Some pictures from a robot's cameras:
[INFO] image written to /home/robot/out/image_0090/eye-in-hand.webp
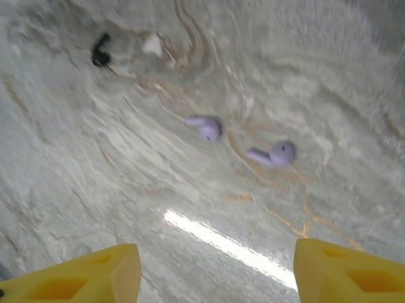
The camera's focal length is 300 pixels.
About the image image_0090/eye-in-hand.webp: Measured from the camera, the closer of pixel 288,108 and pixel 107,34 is pixel 288,108.
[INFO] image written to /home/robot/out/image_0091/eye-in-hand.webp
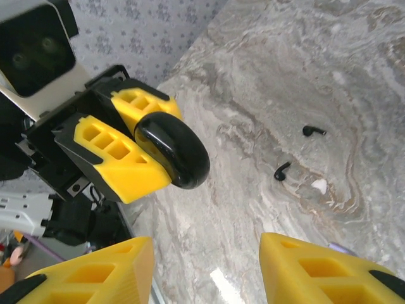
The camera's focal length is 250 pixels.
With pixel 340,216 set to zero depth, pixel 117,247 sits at -0.223 m.
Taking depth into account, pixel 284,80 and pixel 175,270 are 0.381 m apart.
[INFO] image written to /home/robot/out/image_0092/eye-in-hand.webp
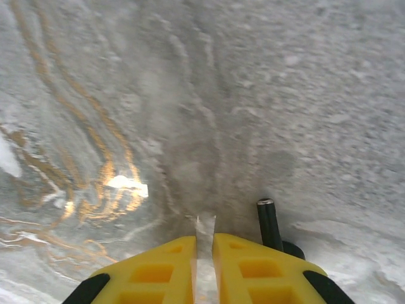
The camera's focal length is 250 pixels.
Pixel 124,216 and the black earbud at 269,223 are 0.052 m apart.
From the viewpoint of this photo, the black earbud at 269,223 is 0.083 m away.
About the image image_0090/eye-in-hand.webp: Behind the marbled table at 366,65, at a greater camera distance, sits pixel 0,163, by 0.191 m.
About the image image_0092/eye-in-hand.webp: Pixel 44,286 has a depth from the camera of 0.106 m.
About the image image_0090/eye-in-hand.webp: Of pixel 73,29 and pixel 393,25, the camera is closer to pixel 393,25.
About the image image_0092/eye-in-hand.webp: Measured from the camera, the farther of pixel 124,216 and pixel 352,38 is pixel 124,216.
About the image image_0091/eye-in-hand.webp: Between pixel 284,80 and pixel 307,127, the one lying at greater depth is pixel 284,80.
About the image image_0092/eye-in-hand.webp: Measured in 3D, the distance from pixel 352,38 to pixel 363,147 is 0.033 m.
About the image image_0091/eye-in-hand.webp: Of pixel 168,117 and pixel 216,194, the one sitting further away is pixel 216,194.
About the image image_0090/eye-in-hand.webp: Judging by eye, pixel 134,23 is 0.271 m from the camera.
